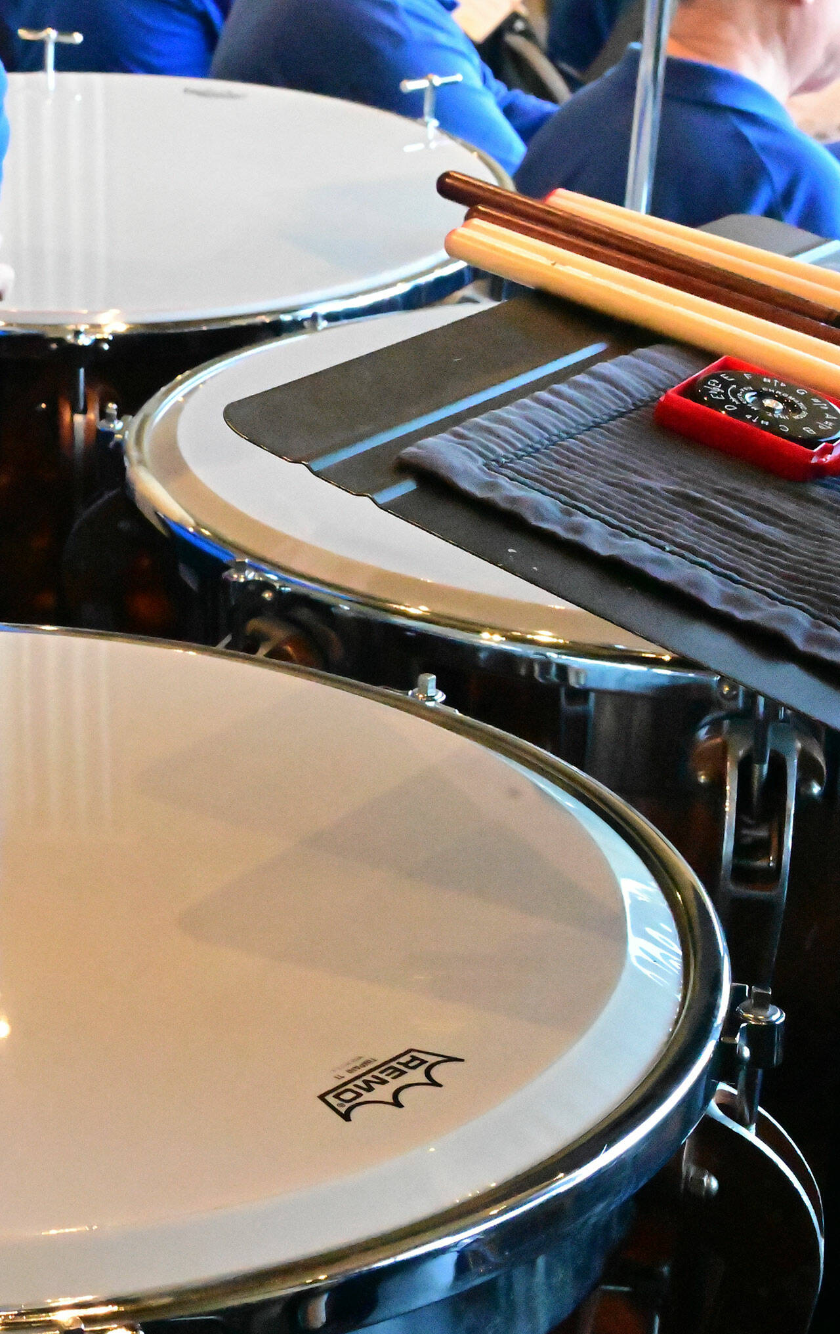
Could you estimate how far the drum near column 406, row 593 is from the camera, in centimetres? 193.9 centimetres
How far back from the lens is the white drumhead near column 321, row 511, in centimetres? 208.1 centimetres
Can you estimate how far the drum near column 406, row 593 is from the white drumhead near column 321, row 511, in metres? 0.177 metres
